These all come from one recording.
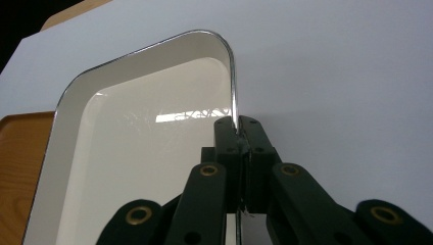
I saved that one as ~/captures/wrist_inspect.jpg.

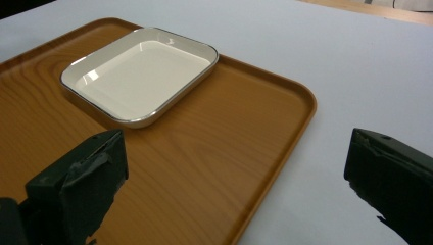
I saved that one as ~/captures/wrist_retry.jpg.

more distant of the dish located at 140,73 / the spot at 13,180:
The dish located at 140,73.
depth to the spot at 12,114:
0.25m.
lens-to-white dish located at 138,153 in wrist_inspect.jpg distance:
0.19m.
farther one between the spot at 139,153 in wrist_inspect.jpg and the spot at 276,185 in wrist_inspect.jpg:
The spot at 139,153 in wrist_inspect.jpg.
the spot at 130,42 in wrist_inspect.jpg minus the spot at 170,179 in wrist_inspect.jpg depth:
0.14m.
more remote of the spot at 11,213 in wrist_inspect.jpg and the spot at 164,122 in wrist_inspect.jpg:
The spot at 11,213 in wrist_inspect.jpg.
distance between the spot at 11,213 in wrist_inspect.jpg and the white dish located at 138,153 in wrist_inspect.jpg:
0.22m.
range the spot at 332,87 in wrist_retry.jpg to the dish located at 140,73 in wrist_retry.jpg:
0.23m.
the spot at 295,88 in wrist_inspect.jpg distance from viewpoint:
0.17m.
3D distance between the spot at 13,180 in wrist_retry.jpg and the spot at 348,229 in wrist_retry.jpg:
0.28m.
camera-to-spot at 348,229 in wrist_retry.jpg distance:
0.16m.
